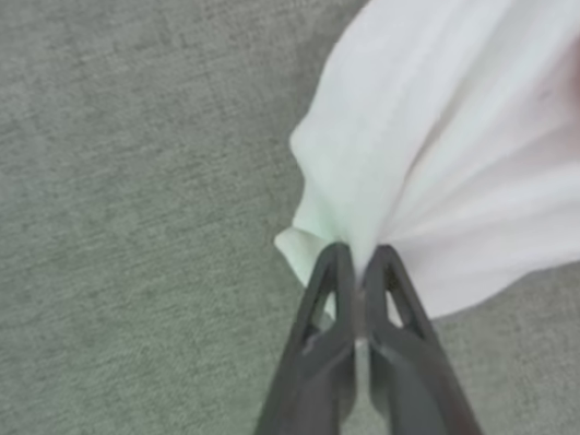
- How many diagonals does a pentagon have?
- A pentagon has five diagonals.
- Along the viewing direction, how far away is the surface at column 73, row 297?
- 12.3 cm
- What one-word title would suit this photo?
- Pinched
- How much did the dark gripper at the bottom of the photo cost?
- The photo can't tell us what the gripper cost.
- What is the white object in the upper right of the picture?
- It is a piece of soft, folded white fabric.
